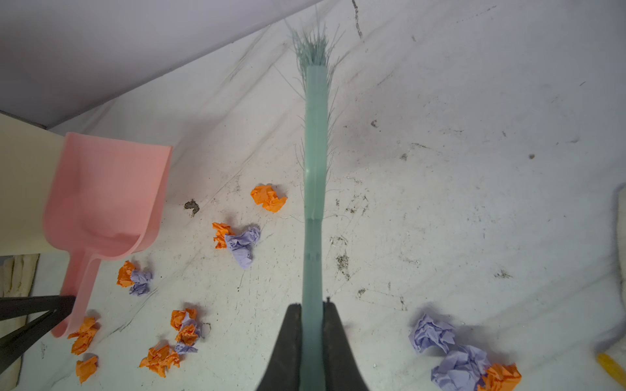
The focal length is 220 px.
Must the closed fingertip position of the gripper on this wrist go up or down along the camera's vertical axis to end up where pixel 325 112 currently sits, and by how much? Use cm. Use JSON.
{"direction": "up", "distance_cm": 8.1}

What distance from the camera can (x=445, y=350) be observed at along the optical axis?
205 mm

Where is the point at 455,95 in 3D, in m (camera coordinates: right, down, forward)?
(0.174, -0.104, 0.260)

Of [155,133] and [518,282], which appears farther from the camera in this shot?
[155,133]

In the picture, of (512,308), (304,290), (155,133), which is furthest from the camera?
(155,133)

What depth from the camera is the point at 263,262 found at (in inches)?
11.72

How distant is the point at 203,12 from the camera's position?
377mm

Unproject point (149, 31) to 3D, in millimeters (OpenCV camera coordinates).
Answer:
(-287, -266, 394)

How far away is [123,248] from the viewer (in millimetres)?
249

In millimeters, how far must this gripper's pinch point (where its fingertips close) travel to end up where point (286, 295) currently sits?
200

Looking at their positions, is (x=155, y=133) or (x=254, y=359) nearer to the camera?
(x=254, y=359)

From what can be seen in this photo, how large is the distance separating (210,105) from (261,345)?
360 millimetres

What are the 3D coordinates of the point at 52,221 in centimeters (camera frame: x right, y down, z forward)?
(-29.9, 3.6, 25.5)

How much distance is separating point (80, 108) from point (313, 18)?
0.608m

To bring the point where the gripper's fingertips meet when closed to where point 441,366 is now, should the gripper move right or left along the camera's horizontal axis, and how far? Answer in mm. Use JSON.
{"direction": "right", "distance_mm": 122}

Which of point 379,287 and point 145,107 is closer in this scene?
point 379,287

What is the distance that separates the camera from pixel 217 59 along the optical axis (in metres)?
0.405

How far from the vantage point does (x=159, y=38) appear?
1.342 ft

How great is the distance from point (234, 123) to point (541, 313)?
0.426m

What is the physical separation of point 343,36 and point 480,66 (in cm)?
18.3

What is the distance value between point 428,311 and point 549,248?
12.4 centimetres

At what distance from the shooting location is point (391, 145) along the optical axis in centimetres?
27.3

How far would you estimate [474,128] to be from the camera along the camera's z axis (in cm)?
24.7

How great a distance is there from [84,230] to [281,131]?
273 mm

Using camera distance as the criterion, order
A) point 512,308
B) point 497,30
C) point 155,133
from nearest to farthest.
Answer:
point 512,308
point 497,30
point 155,133

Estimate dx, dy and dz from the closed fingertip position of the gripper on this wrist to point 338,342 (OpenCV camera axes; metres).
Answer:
(0.011, -0.004, -0.024)

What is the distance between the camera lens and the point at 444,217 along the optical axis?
0.239 meters
